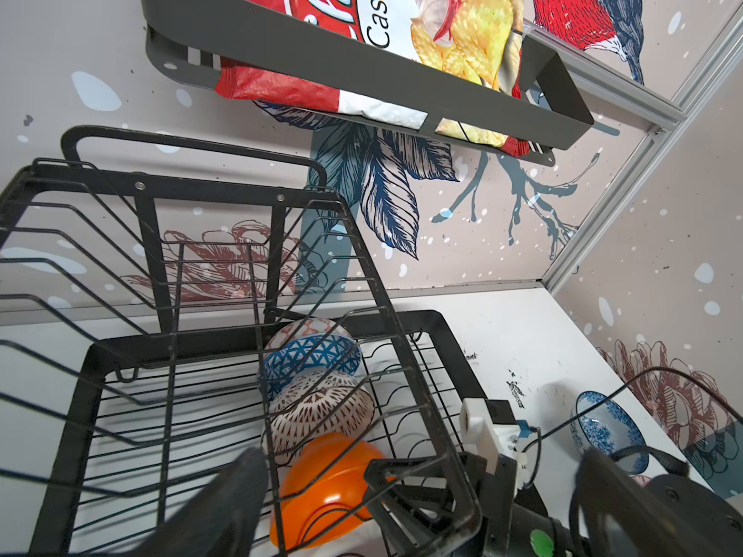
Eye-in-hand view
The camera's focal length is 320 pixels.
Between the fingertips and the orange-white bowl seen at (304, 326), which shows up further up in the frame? The orange-white bowl seen at (304, 326).
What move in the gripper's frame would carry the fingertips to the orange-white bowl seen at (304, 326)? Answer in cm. 12.1 cm left, 11.3 cm down and 23.2 cm forward.
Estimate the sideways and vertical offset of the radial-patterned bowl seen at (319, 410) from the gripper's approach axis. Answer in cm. 9.2 cm left and 15.7 cm down.
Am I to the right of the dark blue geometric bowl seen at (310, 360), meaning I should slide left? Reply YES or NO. YES.
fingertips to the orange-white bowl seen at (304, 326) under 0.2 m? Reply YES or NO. NO.
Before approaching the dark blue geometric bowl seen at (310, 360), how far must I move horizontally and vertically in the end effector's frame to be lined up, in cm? 11.2 cm left and 13.8 cm down.
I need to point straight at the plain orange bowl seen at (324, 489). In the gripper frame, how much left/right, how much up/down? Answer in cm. 8.4 cm left and 20.6 cm down.
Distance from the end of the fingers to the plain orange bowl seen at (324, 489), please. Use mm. 254 mm.
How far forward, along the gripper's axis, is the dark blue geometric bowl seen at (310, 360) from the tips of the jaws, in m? 0.209 m.
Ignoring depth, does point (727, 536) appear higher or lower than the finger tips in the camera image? Lower.
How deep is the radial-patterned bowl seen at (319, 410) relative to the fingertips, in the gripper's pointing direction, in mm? 163 mm.
